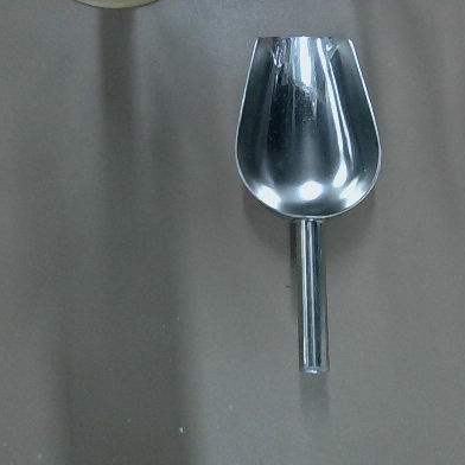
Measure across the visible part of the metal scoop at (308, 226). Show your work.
Real size ≈ 23.1 cm
Endpoints: (308, 37), (308, 371)
Apparent size = 371 - 37 = 334 px
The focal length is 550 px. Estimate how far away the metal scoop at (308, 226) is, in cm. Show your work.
Distance = focal length × real size / apparent size = 550 × 23.1 / 334 = 38.0 cm
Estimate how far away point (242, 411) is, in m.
0.38
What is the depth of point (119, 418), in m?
0.38
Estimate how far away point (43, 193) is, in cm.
39.7
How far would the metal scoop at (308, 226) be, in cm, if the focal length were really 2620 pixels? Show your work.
Distance = focal length × real size / apparent size = 2620 × 23.1 / 334 = 181.2 cm
